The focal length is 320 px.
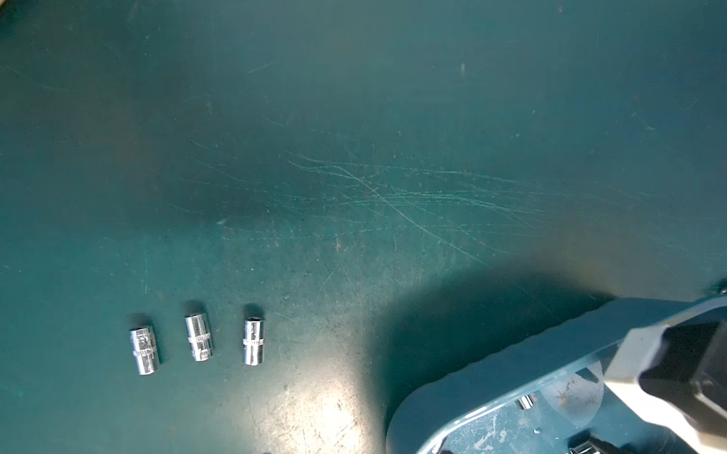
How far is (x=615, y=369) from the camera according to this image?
147 millimetres

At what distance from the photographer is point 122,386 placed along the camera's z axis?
18.2cm

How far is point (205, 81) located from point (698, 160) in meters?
0.339

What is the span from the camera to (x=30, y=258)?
0.570 feet

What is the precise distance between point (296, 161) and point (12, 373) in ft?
0.649

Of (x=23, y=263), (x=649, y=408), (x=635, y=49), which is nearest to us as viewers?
(x=649, y=408)

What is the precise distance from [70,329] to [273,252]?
121mm

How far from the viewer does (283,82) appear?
19.5cm

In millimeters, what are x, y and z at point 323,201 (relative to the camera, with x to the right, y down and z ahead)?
(-25, -14, 200)

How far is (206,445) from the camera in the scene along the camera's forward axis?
190 millimetres

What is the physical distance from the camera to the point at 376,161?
205 mm

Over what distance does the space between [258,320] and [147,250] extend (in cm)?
7.3

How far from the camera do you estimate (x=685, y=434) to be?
0.398ft

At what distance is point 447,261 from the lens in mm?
215

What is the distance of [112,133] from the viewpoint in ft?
0.591

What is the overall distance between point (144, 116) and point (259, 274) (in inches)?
4.04

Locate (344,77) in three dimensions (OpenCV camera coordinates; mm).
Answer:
(-12, -82, 201)

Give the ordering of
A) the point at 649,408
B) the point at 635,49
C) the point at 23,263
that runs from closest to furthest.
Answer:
the point at 649,408
the point at 23,263
the point at 635,49

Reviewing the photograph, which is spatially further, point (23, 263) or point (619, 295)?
point (619, 295)

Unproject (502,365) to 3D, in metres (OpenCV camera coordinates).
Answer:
(0.087, 0.082, 0.198)

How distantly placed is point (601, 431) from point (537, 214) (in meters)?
0.166

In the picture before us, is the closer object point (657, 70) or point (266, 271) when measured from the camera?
point (266, 271)
